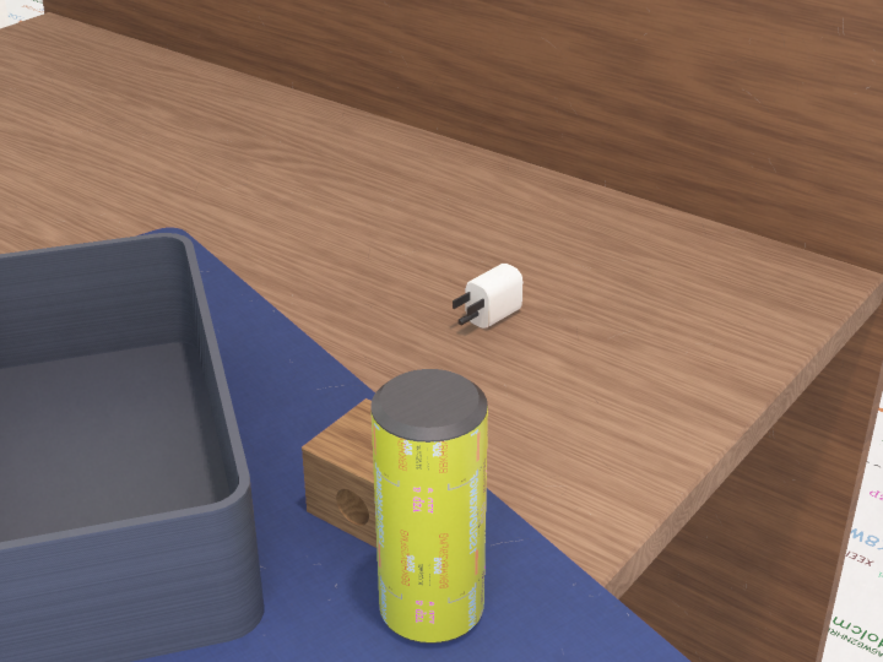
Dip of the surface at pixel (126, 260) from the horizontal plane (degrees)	90
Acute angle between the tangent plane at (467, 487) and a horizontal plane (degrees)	90
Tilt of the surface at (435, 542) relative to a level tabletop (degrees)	90
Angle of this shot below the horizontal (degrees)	33
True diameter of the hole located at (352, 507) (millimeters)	23
